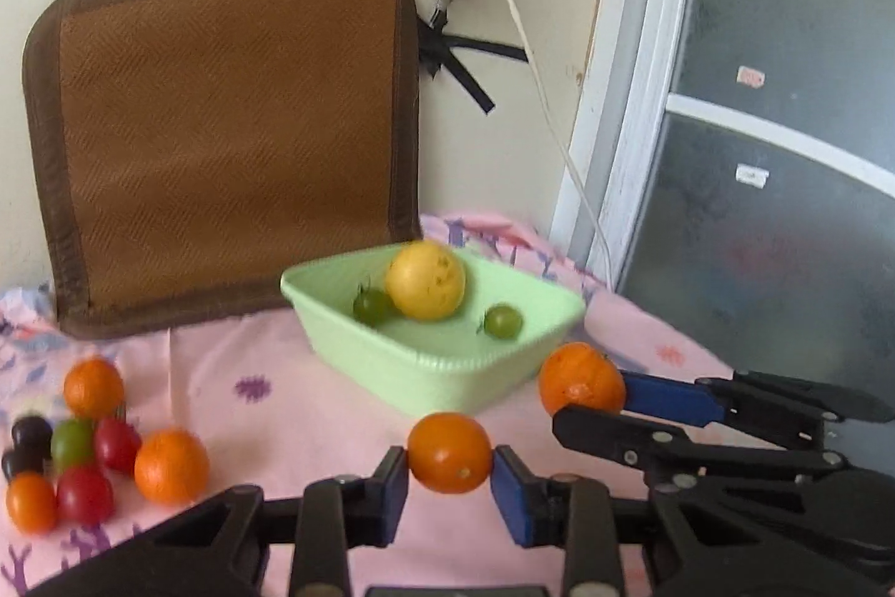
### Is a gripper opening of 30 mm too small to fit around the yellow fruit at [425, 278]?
yep

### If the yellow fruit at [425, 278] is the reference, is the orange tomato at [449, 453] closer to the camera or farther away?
closer

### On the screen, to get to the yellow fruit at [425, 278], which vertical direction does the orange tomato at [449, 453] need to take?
up

